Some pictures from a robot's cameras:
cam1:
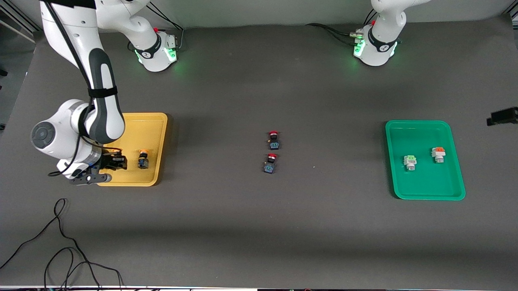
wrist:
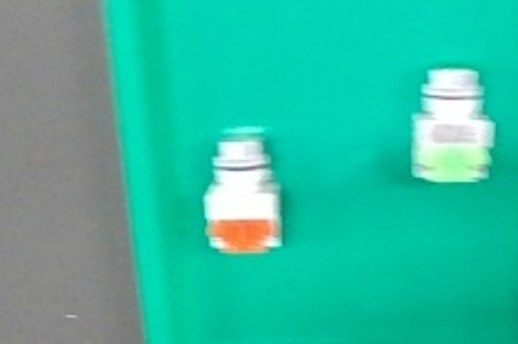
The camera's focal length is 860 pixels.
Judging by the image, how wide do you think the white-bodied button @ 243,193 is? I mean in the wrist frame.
41 mm
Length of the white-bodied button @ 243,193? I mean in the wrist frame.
69 mm
